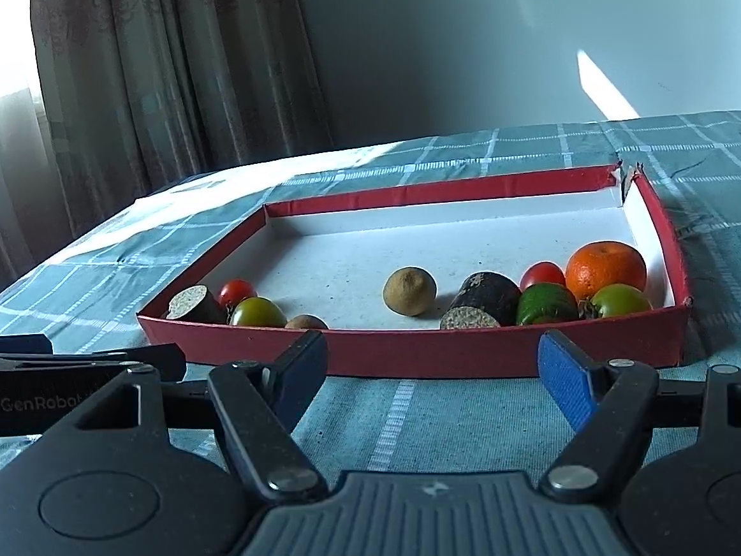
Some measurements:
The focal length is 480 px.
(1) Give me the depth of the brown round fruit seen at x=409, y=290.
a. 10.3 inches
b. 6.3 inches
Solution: a
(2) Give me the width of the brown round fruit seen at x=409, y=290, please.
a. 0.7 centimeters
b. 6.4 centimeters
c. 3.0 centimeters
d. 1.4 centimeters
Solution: c
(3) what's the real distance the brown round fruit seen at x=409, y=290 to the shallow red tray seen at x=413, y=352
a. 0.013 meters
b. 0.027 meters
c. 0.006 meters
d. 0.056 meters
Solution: d
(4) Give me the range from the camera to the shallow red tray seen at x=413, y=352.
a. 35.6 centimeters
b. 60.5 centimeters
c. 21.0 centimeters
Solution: c
